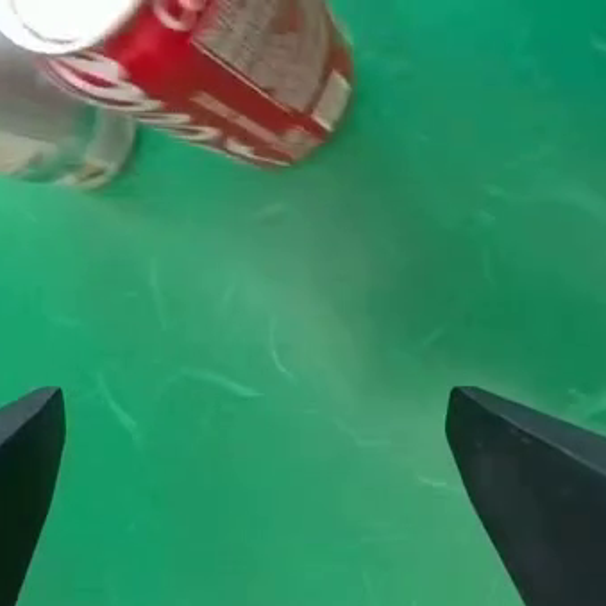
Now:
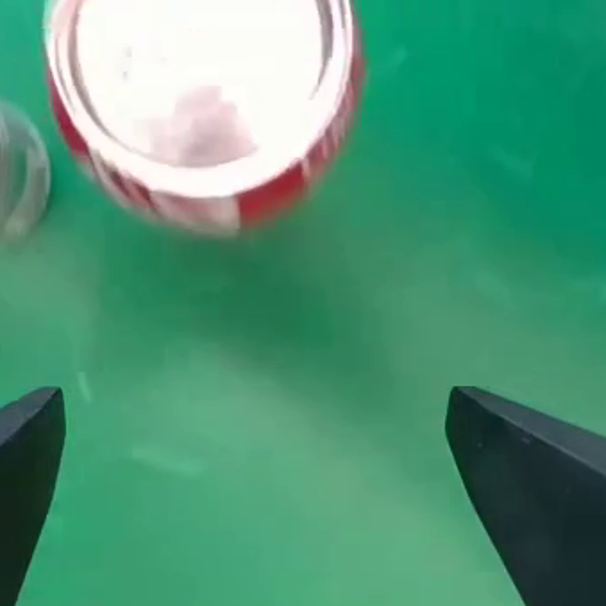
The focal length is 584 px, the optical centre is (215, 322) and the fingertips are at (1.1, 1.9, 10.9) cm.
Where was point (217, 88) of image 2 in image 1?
out of view
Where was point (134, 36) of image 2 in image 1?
out of view
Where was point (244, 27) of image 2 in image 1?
out of view
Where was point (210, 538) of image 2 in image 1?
[266, 468]
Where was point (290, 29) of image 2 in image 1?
out of view
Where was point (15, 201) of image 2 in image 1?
[87, 139]
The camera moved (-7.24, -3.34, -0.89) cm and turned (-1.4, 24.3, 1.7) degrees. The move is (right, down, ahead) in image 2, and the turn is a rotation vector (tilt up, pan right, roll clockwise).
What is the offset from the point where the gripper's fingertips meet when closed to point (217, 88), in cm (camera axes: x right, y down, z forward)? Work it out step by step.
In image 1: out of view, so can't triangulate
Estimated depth ≈ 10.7 cm
Right of the camera = (x − centre x) × depth ÷ focal length = (217 − 215) × 10.7 ÷ 584 = 0.0 cm
Down from the camera = (y − centre y) × depth ÷ focal length = (88 − 322) × 10.7 ÷ 584 = -4.3 cm
From the fingertips = (right, down, depth) − fingertips = (0.0, -4.3, 10.7) − (1.1, 1.9, 10.9) = (-1.1, -6.2, -0.2) cm
Would closing now pinch that exact spot? no
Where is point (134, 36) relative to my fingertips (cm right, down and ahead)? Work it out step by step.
In image 1: out of view, so can't triangulate
Estimated depth ≈ 10.9 cm
Right of the camera = (x − centre x) × depth ÷ focal length = (134 − 215) × 10.9 ÷ 584 = -1.5 cm
Down from the camera = (y − centre y) × depth ÷ focal length = (36 − 322) × 10.9 ÷ 584 = -5.3 cm
From the fingertips = (right, down, depth) − fingertips = (-1.5, -5.3, 10.9) − (1.1, 1.9, 10.9) = (-2.6, -7.2, 0.0) cm
Would closing now pinch that exact spot? no
